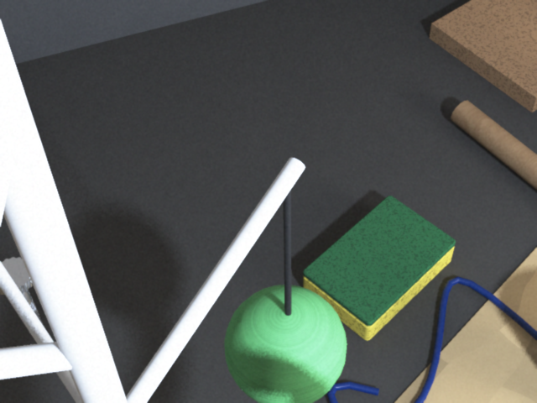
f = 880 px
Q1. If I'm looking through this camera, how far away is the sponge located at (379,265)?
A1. approx. 0.725 m

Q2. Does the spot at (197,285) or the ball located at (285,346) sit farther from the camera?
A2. the spot at (197,285)

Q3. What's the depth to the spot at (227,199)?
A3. approx. 0.810 m

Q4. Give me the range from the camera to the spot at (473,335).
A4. approx. 0.714 m

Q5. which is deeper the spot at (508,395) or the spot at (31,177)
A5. the spot at (508,395)

